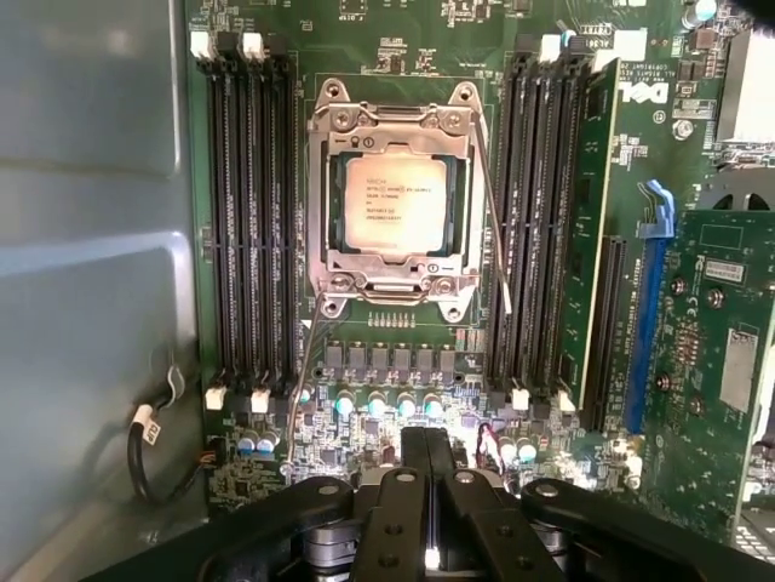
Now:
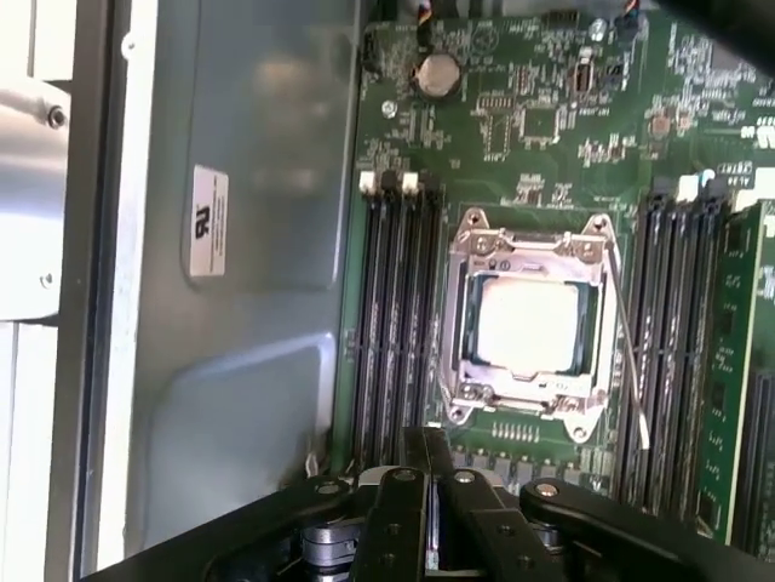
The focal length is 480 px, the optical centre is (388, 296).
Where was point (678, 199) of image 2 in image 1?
[541, 60]
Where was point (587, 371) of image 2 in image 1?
[458, 251]
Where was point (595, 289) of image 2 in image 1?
[463, 163]
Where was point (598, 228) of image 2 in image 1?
[465, 98]
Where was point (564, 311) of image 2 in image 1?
[433, 188]
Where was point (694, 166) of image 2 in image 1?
[557, 26]
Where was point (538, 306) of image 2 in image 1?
[406, 185]
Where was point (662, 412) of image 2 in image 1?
[530, 285]
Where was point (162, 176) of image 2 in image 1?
out of view
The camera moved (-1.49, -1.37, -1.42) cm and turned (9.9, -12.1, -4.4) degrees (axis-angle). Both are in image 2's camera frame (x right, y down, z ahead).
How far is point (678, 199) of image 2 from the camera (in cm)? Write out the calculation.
In image 1: (541, 60)
Lens distortion: small
Corrected for the turn = (541, 60) rotated by (-9.9, 12.1, 4.4) degrees = (663, 155)
Disparity in y = 155 − 199 = -44 px
Pixels from centre = 155 − 296 = -141 px
Depth = (focal length × move down − pixels from centre × move ahead) / disparity = (480 × (-1.37) − (-141) × (-1.42)) / (-44) = (-657.6 − 200.22) / (-44) = -857.82 / (-44) = 19.5 cm
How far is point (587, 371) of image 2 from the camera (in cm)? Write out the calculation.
In image 1: (458, 251)
Lens distortion: small
Corrected for the turn = (458, 251) rotated by (-9.9, 12.1, 4.4) degrees = (567, 344)
Disparity in y = 344 − 371 = -27 px
Pixels from centre = 344 − 296 = 48 px
Depth = (focal length × move down − pixels from centre × move ahead) / disparity = (480 × (-1.37) − 48 × (-1.42)) / (-27) = (-657.6 − (-68.16)) / (-27) = -589.44 / (-27) = 21.8 cm
